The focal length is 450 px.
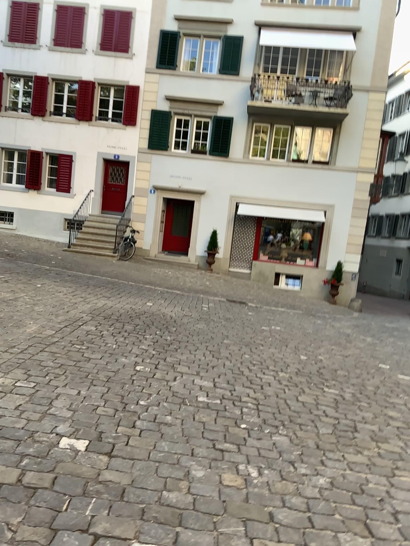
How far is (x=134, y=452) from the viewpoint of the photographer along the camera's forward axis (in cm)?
257

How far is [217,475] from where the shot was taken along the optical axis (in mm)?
2455

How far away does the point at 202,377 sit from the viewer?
4141mm

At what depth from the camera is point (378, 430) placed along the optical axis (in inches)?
138

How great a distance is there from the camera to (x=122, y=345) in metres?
4.78

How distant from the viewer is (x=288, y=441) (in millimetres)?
3051

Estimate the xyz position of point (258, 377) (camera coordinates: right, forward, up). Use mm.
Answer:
(527, 4422, -1076)

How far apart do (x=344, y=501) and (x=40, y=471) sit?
1.58 m

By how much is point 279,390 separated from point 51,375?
6.52ft

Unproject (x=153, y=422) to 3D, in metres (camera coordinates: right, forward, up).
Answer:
(-0.33, 3.01, -1.03)

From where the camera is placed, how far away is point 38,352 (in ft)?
13.6

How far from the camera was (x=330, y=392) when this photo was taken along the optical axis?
14.2ft

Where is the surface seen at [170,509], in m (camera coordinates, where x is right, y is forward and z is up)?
(-0.15, 2.10, -1.12)

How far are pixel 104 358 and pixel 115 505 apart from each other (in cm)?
226

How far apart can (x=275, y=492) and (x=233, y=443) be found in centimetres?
53

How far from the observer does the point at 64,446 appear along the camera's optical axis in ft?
8.24
